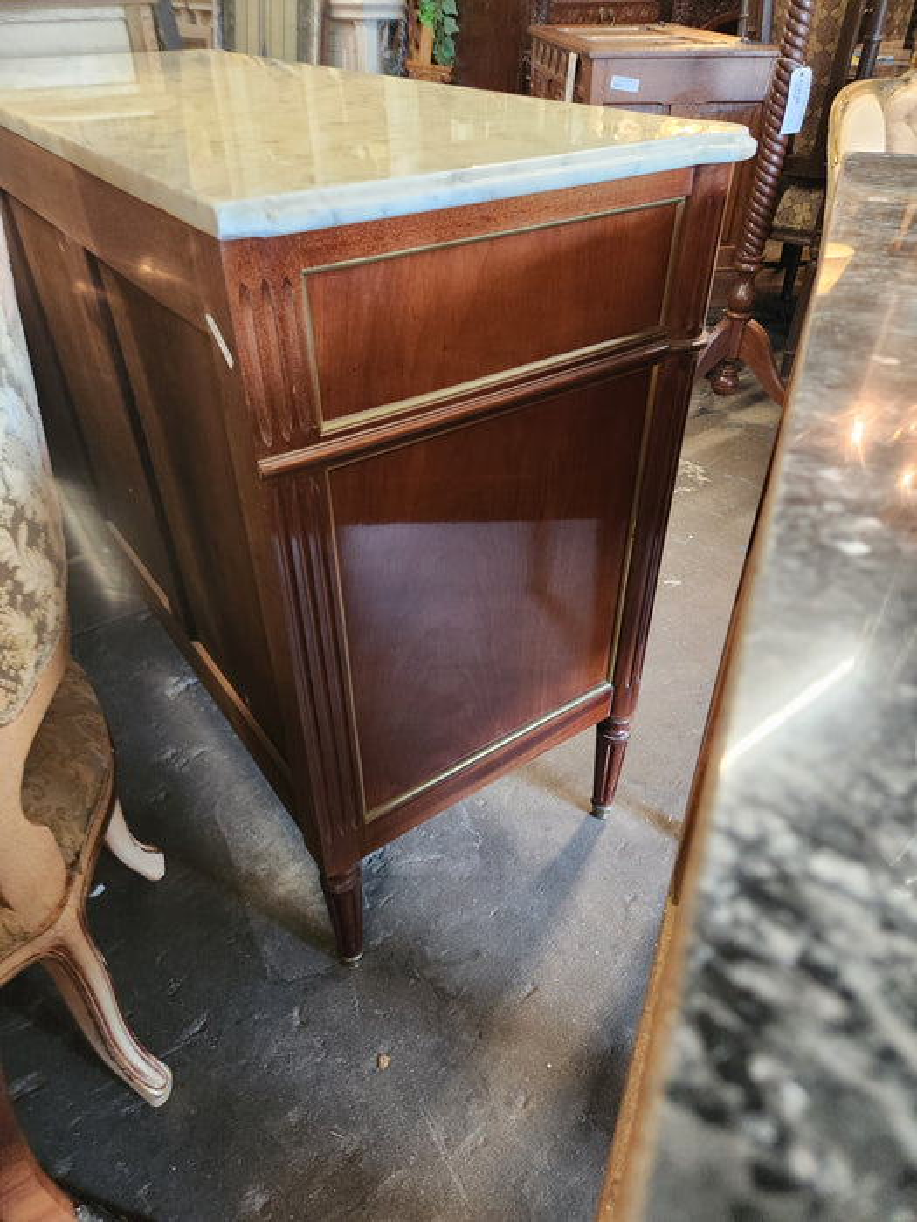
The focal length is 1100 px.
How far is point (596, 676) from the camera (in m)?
1.433
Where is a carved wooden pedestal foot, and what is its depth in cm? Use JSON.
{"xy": [608, 762], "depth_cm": 153.5}
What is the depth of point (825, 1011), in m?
0.444
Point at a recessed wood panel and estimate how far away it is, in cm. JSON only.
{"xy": [198, 487], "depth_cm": 120.5}
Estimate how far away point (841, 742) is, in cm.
49.8
